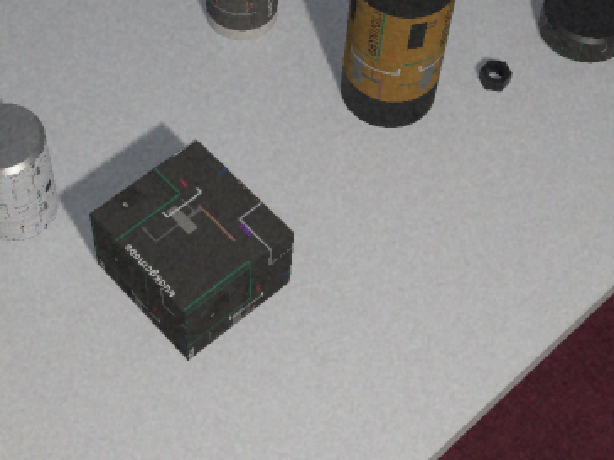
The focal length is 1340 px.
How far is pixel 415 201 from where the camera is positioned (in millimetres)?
1199

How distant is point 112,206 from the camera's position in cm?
108.3

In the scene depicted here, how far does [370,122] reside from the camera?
4.059 feet

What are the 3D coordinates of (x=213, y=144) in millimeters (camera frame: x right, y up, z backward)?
(-85, 79, -1221)

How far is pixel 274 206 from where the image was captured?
1189mm

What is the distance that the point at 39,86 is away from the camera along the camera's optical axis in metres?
1.245

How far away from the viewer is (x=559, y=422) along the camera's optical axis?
6.011 feet

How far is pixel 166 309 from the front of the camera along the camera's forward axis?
1.068m

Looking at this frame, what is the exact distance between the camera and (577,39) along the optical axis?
126.1cm
